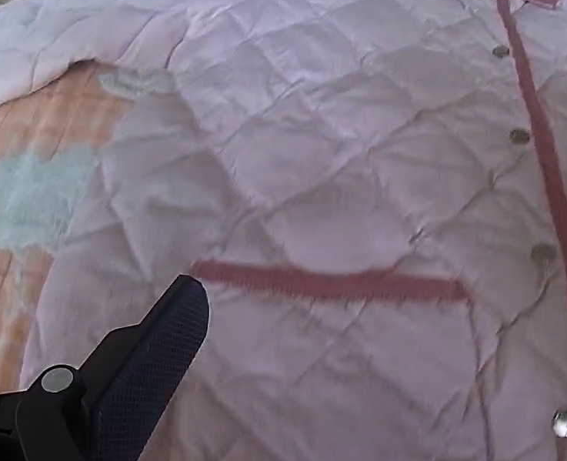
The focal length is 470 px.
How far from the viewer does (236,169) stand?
28.5 cm

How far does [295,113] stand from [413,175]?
0.300 feet

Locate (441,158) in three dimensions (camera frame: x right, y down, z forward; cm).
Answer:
(9.9, -4.5, 28.5)

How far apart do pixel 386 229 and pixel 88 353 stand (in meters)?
0.171

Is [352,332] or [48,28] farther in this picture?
[48,28]

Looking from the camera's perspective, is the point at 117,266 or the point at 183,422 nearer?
the point at 183,422

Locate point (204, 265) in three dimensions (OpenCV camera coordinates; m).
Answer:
(-0.042, 0.019, 0.250)

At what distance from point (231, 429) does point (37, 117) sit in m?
0.294

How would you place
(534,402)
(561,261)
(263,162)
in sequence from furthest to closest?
(263,162)
(561,261)
(534,402)

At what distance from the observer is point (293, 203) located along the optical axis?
0.886 ft

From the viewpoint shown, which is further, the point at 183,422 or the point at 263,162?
the point at 263,162

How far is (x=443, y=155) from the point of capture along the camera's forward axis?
0.941 feet

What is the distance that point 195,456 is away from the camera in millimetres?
200

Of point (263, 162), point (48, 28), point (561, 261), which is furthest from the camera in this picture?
point (48, 28)

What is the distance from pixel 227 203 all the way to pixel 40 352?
0.136 m

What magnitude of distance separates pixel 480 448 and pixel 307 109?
234mm

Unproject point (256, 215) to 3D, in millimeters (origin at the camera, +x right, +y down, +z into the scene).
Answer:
(-15, -8, 267)

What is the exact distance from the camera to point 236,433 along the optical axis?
0.203m

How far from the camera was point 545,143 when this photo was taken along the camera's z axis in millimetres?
289

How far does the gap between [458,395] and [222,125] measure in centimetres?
21.6

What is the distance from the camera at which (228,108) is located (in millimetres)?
316

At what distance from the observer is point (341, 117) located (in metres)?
0.308

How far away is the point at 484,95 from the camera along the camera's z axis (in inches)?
12.48
